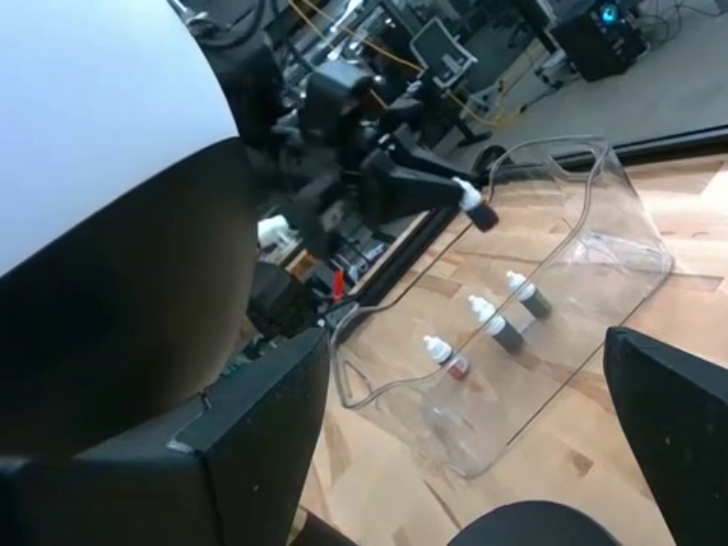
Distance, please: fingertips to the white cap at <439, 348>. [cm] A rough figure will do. 34cm.
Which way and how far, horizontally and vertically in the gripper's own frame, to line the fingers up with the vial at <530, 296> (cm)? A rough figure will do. It's 7cm to the right and 11cm down in the gripper's frame.
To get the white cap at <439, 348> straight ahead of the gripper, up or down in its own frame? You'd move down.
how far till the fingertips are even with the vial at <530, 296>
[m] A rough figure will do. I'd say 0.28m.
